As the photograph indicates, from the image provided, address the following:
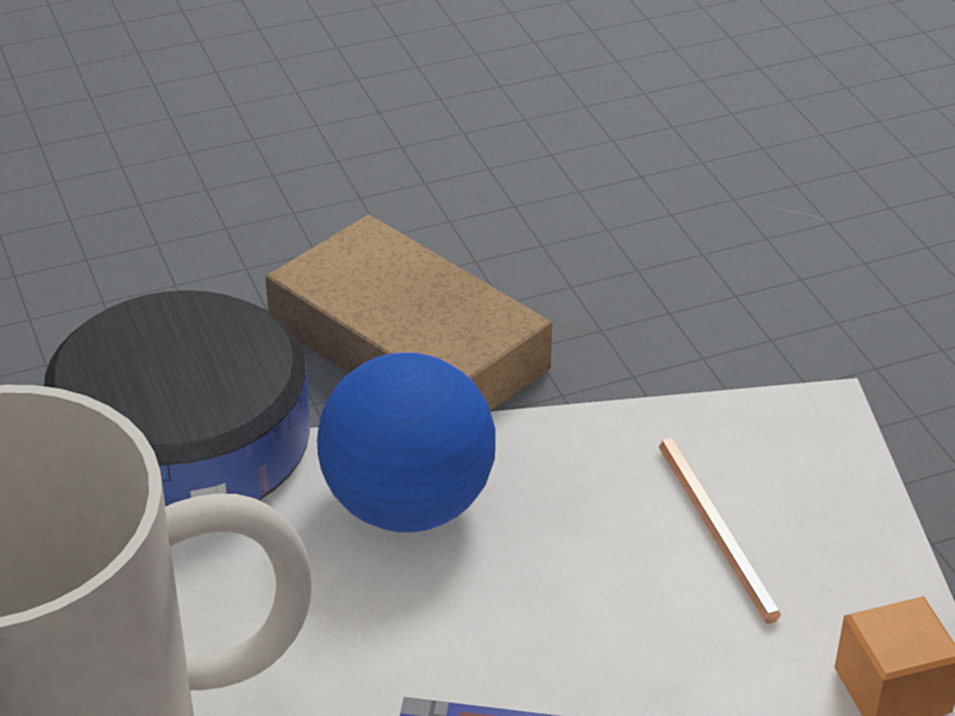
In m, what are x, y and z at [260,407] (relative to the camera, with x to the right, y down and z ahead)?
(-0.069, 0.016, 0.625)

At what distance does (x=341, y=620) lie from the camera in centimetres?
60.4

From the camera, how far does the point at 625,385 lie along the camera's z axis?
2.259 ft

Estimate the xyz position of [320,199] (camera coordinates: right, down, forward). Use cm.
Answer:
(-6.1, -6.2, 77.2)

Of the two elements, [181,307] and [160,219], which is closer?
[181,307]

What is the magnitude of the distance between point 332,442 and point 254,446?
0.101ft

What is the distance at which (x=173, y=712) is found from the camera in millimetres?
530

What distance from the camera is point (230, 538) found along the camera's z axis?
2.067 feet

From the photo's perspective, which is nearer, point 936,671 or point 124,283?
point 936,671

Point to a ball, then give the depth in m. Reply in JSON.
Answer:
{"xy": [406, 442], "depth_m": 0.594}

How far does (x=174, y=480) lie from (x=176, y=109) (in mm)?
249

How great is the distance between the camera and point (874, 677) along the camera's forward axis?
56.0cm

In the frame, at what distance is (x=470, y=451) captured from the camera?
1.978 feet

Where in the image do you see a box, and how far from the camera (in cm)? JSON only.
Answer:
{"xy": [407, 309], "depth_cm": 68.2}

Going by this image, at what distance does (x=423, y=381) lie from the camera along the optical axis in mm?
603

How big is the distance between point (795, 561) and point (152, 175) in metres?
0.31

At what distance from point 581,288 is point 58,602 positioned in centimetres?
30.6

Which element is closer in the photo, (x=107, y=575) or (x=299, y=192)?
(x=107, y=575)

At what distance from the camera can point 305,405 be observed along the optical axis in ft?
2.12
